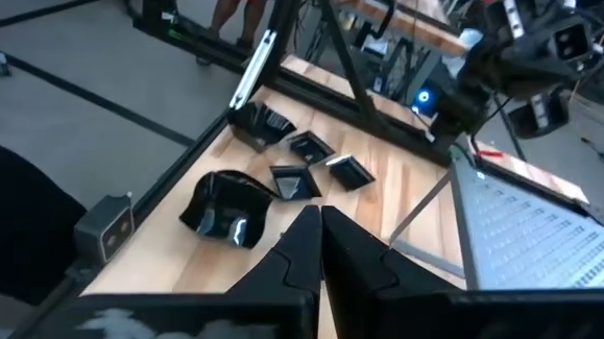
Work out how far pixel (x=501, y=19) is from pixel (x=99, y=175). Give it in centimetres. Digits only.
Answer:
143
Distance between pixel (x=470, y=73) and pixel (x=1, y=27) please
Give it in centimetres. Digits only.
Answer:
235
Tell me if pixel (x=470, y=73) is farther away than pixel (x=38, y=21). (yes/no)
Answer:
no
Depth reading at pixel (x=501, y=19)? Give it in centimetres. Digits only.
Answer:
40
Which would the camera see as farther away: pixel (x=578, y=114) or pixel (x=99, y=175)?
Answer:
pixel (x=578, y=114)
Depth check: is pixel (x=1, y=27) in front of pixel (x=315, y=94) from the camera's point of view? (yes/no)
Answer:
no
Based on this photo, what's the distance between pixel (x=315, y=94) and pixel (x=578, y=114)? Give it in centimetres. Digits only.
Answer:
501
